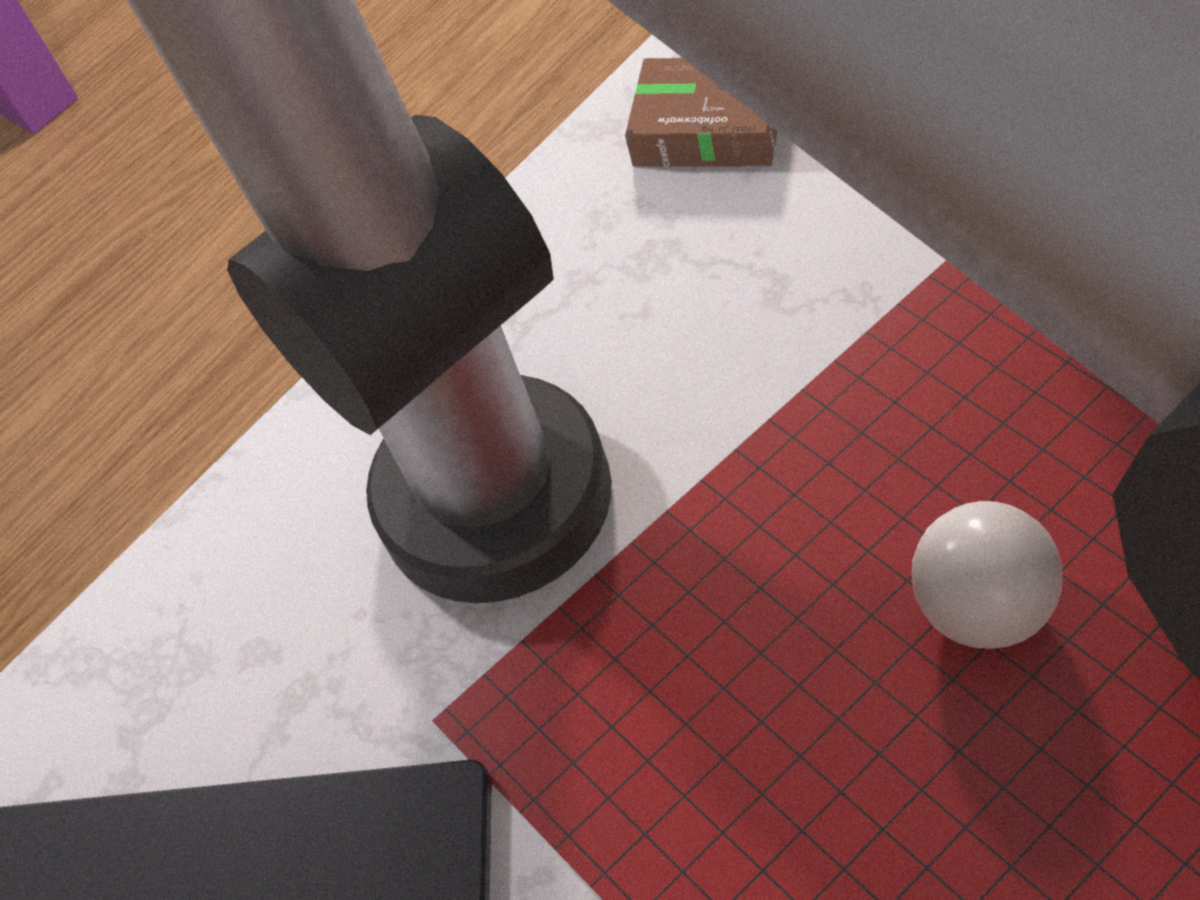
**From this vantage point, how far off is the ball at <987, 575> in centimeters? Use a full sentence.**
Looking through the camera, the ball at <987, 575> is about 69.0 cm away.

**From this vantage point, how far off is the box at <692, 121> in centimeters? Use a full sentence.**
Looking through the camera, the box at <692, 121> is about 93.7 cm away.

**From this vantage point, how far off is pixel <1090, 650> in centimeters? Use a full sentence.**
Looking through the camera, pixel <1090, 650> is about 72.9 cm away.

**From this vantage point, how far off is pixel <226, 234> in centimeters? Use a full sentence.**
Looking through the camera, pixel <226, 234> is about 217.6 cm away.

